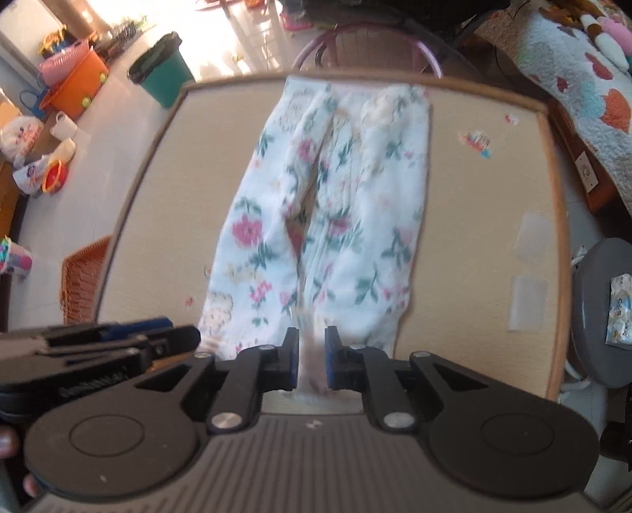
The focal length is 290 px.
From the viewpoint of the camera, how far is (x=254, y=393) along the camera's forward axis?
6.7 cm

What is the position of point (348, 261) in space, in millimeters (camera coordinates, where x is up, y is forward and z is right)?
(3, 213, 25)

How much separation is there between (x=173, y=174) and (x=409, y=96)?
0.27 m

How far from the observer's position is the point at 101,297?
11.16 inches

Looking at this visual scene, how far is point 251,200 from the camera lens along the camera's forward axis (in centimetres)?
24.4

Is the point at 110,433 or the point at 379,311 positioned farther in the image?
the point at 379,311

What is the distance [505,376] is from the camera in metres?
0.19

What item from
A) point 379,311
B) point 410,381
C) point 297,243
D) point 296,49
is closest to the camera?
point 410,381

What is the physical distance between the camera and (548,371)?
177 mm

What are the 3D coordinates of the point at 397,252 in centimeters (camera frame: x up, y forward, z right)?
(1.0, 21.5, 6.4)

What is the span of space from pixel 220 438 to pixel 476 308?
0.710 ft

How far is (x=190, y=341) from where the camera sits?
0.18 m

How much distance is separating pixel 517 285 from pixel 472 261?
0.05m

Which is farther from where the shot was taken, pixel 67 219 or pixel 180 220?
pixel 67 219

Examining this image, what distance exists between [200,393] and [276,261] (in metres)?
0.17

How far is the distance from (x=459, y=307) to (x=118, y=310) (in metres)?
0.34

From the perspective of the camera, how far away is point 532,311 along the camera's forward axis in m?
0.19

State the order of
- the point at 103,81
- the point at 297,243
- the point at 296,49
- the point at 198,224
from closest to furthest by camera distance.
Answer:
the point at 297,243 → the point at 198,224 → the point at 296,49 → the point at 103,81

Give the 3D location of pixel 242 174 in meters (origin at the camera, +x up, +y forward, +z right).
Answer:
(0.093, 0.286, -0.072)

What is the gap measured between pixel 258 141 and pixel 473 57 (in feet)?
3.72

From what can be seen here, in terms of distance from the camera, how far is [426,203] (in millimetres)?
239

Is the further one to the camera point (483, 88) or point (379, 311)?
point (483, 88)

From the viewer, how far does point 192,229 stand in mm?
279
